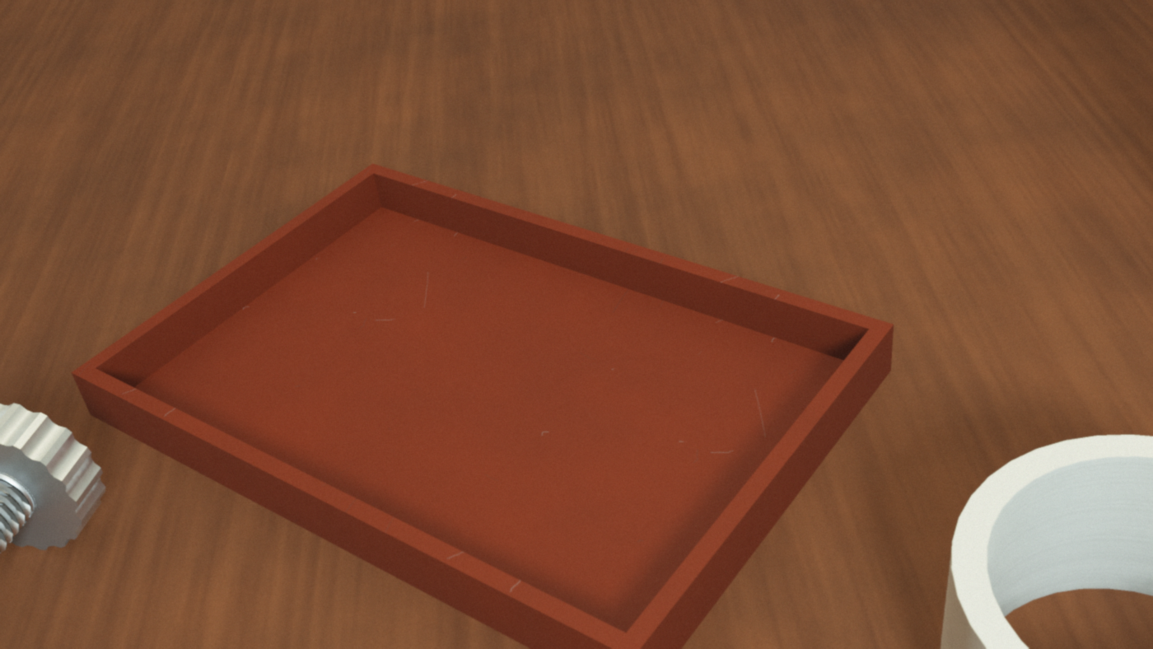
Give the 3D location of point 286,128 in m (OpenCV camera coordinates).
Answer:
(-0.134, -0.091, 0.587)

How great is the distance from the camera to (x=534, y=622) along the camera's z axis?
328 mm

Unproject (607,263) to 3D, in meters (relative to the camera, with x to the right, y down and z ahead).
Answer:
(0.011, -0.022, 0.454)

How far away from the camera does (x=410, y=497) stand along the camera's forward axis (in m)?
0.383

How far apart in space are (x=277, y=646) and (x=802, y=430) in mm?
159

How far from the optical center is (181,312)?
0.447 meters

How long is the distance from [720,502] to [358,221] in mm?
212

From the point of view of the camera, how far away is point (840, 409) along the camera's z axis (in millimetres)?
381

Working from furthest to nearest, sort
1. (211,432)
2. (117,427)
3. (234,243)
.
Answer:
(234,243) > (117,427) > (211,432)

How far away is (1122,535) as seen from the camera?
32.1 cm

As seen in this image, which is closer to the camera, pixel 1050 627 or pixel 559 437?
pixel 1050 627

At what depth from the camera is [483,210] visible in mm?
479

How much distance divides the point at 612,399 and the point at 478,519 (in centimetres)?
6.3

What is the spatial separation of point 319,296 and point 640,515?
16.8 cm

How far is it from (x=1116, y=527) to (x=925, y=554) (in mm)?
51

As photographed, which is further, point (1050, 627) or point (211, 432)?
point (211, 432)

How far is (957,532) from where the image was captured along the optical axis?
0.956 feet

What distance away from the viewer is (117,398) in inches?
16.21

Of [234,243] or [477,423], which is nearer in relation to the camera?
[477,423]

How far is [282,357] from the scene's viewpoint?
444 millimetres

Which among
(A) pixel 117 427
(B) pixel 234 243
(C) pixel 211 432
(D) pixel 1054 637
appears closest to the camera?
(D) pixel 1054 637

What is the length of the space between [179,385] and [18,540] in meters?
0.076

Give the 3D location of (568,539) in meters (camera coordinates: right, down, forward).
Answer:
(-0.002, 0.062, 0.363)
